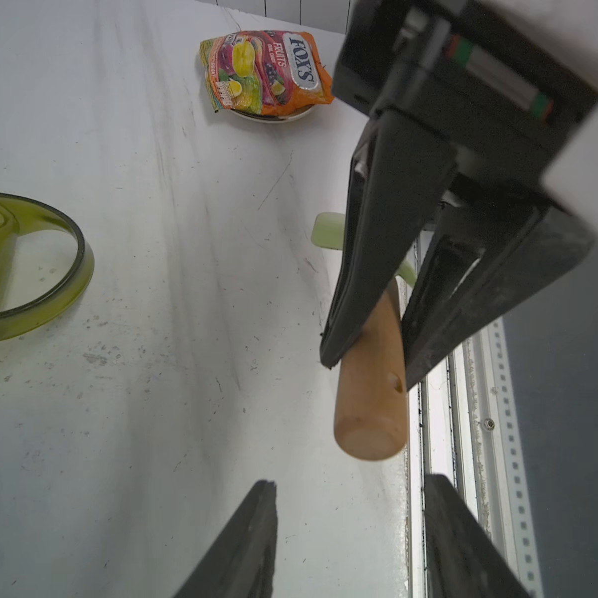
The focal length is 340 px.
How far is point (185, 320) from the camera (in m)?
0.302
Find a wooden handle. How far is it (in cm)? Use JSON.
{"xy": [370, 428], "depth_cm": 10.3}
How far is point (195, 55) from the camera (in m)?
0.446
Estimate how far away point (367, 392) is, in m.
0.108
